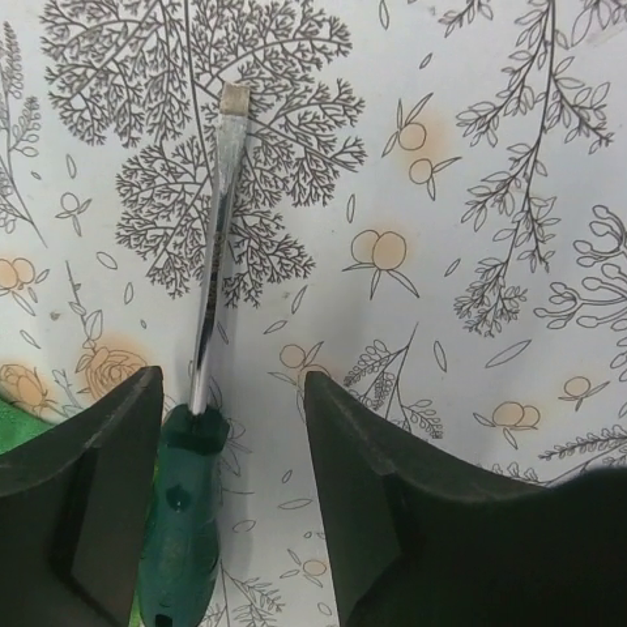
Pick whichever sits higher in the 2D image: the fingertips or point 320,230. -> Point 320,230
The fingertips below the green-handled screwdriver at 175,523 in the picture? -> No
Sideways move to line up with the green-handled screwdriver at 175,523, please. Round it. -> Left: 0.02 m
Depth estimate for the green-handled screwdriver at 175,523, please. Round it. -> 0.17 m
